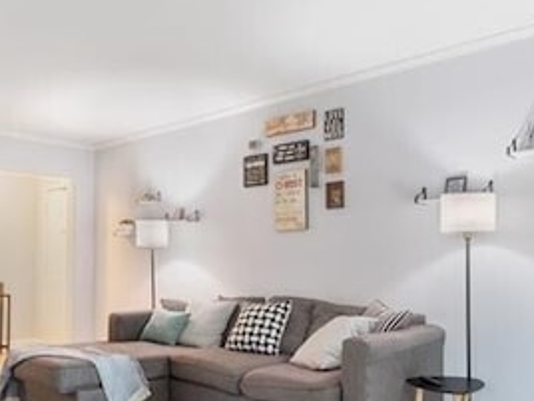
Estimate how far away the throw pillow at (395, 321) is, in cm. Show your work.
Edge pixels: (374, 324), (412, 317)
Physical size: about 22.6 cm
Size in the image = sqrt((412 - 374)^2 + (324 - 317)^2) = 39 px
Focal length: about 610 px
Depth = focal length * physical size / size in the image = 610 * 22.6 / 39 = 353.5 cm
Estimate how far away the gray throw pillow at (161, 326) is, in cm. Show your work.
Edge pixels: (140, 339), (190, 314)
Physical size: about 42.9 cm
Size in the image = sqrt((190 - 140)^2 + (339 - 314)^2) = 56 px
Depth = focal length * physical size / size in the image = 610 * 42.9 / 56 = 467.3 cm
